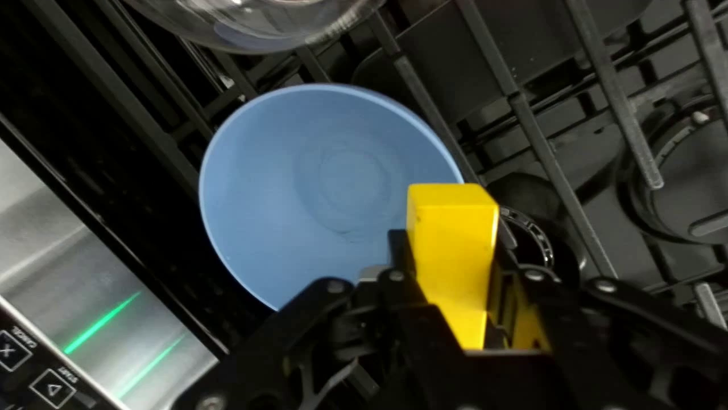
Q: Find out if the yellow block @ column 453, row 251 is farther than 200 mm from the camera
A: No
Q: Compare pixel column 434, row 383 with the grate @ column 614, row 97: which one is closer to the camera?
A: Pixel column 434, row 383 sits closer.
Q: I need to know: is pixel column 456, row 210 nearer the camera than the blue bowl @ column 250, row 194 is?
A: Yes
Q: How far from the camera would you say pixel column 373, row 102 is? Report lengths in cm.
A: It's roughly 22.2 cm from the lens.
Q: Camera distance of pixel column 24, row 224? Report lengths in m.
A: The depth is 0.273 m.
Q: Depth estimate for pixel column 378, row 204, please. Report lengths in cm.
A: I'd say 31.3 cm.
